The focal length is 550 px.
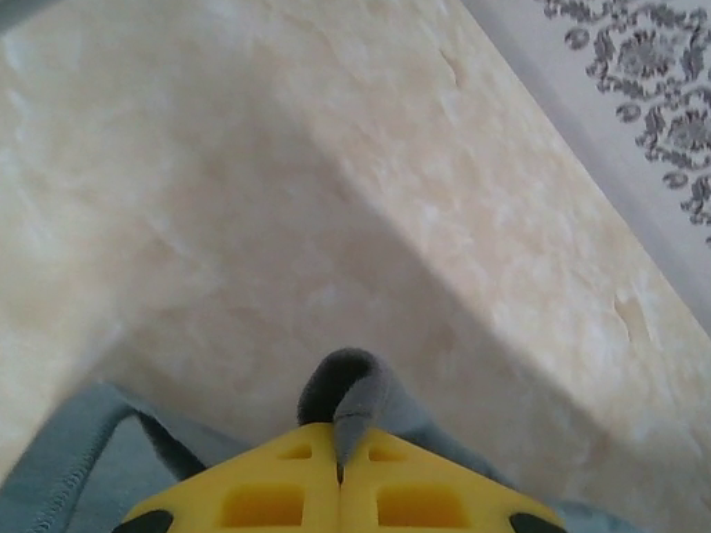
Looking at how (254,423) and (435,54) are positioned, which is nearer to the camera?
(254,423)

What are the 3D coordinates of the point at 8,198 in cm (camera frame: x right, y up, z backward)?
(-13.2, 2.6, -20.0)

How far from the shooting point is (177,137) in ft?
0.779

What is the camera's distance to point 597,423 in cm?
35.4

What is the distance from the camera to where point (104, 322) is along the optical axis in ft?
0.692

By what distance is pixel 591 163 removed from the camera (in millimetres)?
389

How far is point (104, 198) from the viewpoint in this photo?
0.218 meters

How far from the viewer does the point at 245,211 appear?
0.818ft

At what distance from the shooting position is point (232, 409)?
232 millimetres

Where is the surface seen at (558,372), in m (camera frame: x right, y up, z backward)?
(0.126, -0.066, -0.343)

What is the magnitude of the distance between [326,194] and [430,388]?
115mm

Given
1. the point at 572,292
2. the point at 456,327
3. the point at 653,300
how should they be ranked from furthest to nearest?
the point at 653,300, the point at 572,292, the point at 456,327

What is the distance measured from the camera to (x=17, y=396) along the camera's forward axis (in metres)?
0.192

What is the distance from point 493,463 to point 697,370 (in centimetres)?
22.4

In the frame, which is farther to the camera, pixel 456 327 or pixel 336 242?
pixel 456 327

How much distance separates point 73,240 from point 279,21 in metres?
0.151

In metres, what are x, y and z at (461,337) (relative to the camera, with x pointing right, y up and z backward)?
(0.059, -0.039, -0.306)

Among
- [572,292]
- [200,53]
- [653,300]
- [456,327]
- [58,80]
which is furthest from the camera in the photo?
[653,300]

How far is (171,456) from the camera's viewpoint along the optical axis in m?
0.214

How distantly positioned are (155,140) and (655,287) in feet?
1.200

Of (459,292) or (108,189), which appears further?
(459,292)

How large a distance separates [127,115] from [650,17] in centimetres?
28.5

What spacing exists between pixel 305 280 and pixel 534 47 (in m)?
0.225
